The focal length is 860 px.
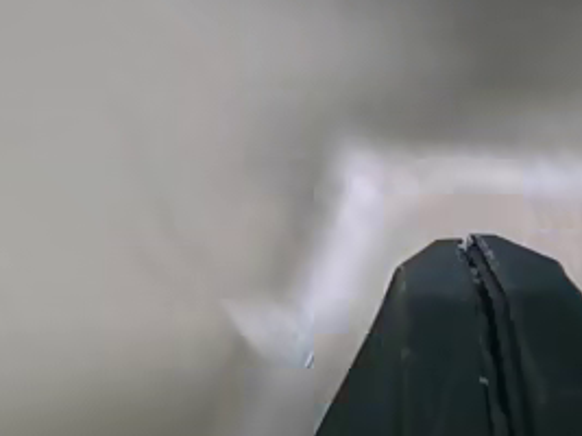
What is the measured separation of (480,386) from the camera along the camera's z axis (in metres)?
0.07

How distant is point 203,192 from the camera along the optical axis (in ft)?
0.91

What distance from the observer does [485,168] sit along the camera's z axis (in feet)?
0.87

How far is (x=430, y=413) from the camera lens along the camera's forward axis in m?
0.07

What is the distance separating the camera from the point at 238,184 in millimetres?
278

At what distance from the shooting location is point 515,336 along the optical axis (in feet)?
0.24

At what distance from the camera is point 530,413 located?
2.58 inches
